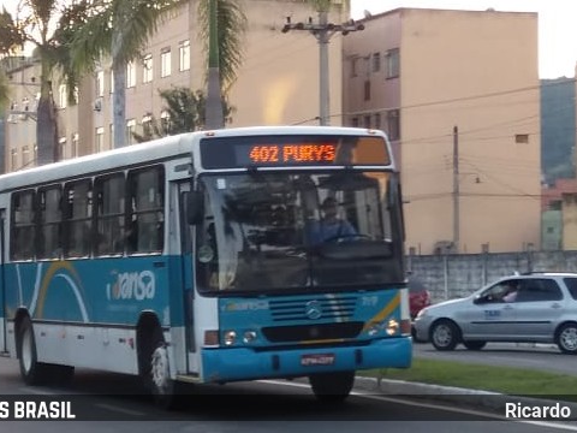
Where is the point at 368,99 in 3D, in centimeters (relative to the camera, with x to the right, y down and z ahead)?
(376, -552, 6503)

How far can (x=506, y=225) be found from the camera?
215 ft

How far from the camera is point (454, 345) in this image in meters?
29.4

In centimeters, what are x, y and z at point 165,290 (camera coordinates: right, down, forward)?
(-144, 87, 1616)

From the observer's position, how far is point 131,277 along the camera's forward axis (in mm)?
17234

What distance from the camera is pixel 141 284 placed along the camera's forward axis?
16.9 metres

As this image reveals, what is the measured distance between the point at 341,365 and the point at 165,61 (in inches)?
1873

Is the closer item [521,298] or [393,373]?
[393,373]

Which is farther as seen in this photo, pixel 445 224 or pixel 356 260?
pixel 445 224

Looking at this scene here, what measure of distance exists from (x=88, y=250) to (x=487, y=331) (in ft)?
41.4

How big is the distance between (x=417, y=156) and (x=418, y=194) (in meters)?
1.84

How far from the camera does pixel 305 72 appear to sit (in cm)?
6107

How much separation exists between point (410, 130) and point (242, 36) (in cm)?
3508

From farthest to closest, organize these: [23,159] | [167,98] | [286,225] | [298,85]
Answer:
[23,159] > [298,85] > [167,98] > [286,225]

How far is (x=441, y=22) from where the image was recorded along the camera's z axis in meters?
62.4

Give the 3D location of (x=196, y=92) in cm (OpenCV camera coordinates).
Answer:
(-340, -460, 5104)

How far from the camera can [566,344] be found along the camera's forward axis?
2819cm

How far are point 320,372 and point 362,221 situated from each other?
1770 mm

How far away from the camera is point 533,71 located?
63.3 meters

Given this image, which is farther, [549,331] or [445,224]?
[445,224]

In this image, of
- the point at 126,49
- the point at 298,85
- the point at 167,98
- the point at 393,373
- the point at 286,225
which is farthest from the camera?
the point at 298,85

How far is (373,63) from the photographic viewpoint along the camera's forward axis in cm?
6460

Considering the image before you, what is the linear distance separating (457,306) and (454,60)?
1363 inches
